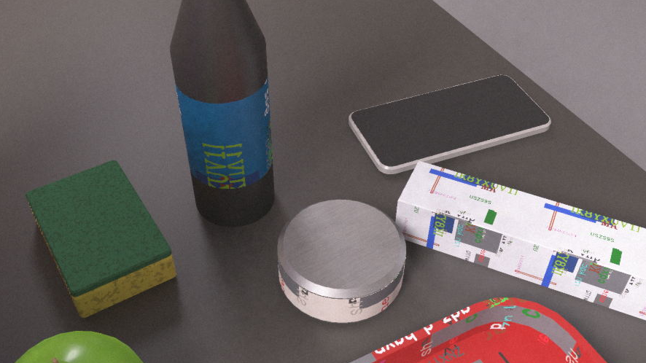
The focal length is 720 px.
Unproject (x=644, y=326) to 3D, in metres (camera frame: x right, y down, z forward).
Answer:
(0.210, 0.095, 0.468)

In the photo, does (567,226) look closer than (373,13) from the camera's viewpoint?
Yes

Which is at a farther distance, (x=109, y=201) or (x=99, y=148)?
(x=99, y=148)

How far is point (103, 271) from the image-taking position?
0.460 meters

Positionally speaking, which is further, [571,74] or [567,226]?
[571,74]

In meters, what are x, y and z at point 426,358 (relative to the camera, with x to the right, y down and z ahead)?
(0.064, 0.110, 0.446)

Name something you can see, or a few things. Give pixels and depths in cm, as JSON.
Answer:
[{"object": "can", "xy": [341, 260], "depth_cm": 46.1}, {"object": "sponge", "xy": [100, 237], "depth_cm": 48.0}, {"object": "phone", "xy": [447, 123], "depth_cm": 60.0}]

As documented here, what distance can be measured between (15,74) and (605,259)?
52.4 cm

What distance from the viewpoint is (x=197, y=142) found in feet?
1.559

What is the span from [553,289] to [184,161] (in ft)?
0.970

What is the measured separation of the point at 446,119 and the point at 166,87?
0.250 metres

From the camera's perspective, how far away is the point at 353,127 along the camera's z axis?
1.965 ft

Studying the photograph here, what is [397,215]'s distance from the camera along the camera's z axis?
1.658 feet

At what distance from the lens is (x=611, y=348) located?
456mm

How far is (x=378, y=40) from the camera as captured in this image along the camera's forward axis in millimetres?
702

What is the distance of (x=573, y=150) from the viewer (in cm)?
59.0

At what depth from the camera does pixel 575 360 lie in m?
0.433

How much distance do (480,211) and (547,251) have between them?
0.051m
